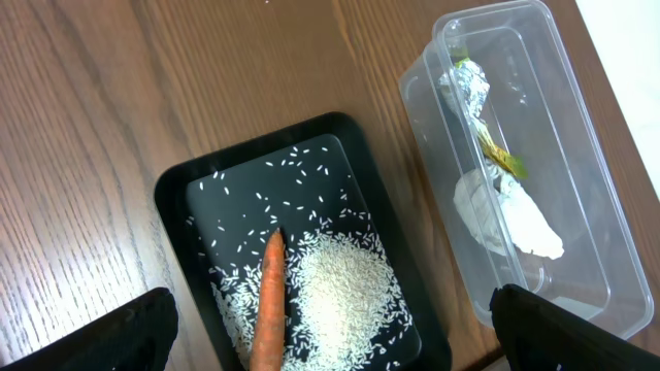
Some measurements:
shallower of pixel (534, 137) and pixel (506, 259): pixel (506, 259)
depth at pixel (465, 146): 11 inches
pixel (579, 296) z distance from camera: 14 inches
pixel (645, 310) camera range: 12 inches
